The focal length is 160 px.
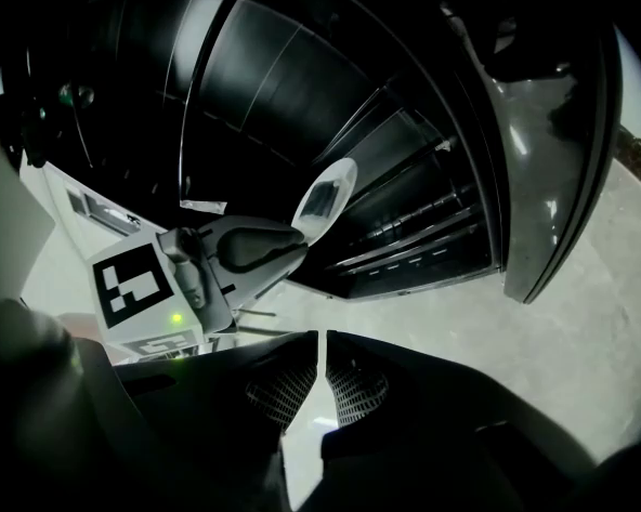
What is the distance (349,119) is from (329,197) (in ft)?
0.782

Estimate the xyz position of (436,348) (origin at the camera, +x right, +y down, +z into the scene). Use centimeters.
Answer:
(21.2, 17.0, 24.1)

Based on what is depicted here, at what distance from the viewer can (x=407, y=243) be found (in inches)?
8.88

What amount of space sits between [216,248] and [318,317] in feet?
1.572

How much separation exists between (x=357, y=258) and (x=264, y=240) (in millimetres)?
172

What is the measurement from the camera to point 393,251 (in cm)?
26.1

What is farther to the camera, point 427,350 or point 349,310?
point 349,310

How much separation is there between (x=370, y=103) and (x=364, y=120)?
0.043 metres

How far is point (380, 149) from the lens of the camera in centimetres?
22.0

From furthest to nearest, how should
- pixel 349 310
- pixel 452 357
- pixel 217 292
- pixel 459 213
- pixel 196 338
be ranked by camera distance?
pixel 349 310, pixel 452 357, pixel 459 213, pixel 217 292, pixel 196 338

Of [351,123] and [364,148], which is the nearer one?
[364,148]

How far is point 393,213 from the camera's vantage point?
336mm

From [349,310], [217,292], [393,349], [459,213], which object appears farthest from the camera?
[349,310]

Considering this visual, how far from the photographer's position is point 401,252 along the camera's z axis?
259mm

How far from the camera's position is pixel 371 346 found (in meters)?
0.081

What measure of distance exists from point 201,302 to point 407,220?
0.369 m

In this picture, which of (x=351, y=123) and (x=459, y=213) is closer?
(x=459, y=213)

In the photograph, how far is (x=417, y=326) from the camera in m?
0.288

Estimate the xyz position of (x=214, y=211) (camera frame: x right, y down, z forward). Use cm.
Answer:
(-17.1, -7.1, 23.6)

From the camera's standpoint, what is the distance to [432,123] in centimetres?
10.4

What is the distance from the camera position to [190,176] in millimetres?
226

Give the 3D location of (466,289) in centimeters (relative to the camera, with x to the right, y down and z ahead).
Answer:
(26.0, 6.1, 23.4)

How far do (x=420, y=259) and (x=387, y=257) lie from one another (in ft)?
0.232
